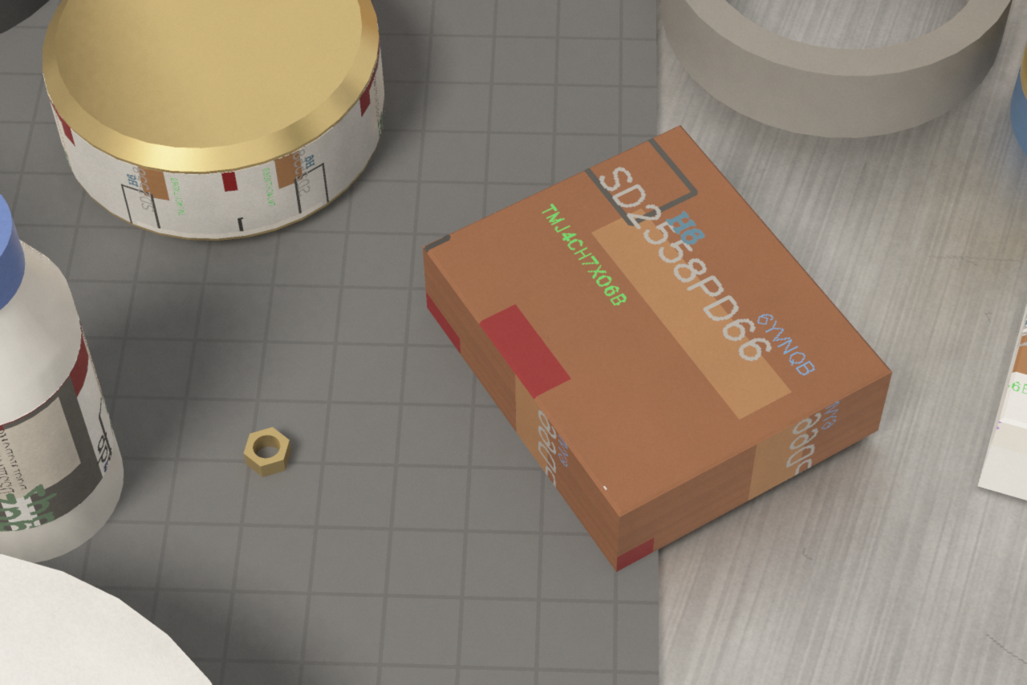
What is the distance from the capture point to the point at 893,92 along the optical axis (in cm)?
53.9

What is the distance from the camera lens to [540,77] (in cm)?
56.2

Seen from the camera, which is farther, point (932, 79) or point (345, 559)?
point (932, 79)

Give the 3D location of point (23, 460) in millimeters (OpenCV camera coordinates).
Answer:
(-104, 25, 445)

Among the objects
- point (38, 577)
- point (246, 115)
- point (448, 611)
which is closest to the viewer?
point (38, 577)

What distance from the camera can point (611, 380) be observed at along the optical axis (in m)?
0.47

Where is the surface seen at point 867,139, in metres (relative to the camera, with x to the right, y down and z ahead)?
(0.094, -0.053, 0.552)

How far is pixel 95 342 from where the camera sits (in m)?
0.51

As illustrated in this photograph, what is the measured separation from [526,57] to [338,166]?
0.233 feet

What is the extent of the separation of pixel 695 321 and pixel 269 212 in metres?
0.11

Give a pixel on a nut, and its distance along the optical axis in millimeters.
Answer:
(265,441), 493 millimeters

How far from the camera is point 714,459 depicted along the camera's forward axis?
461 millimetres

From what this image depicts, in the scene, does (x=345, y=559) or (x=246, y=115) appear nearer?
(x=345, y=559)

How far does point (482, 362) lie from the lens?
19.48 inches

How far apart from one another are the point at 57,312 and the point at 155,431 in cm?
7.2

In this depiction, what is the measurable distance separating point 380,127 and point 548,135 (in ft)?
0.14

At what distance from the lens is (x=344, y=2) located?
531 mm

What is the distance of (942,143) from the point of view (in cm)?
55.1
